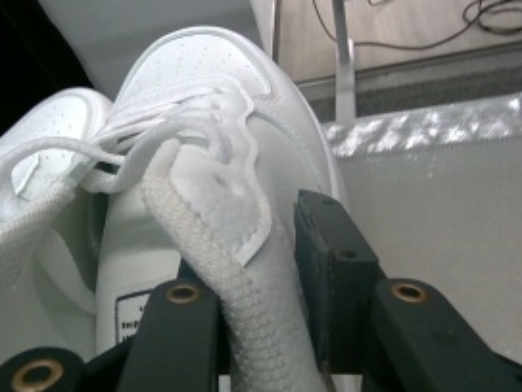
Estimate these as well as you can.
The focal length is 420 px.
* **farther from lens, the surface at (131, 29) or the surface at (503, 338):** surface at (131, 29)
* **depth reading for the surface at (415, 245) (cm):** 18.8
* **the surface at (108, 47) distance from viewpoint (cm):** 158.7
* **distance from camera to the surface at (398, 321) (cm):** 6.4
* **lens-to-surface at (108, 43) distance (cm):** 157.4
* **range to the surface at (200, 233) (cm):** 7.8
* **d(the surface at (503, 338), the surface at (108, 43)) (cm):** 169.5
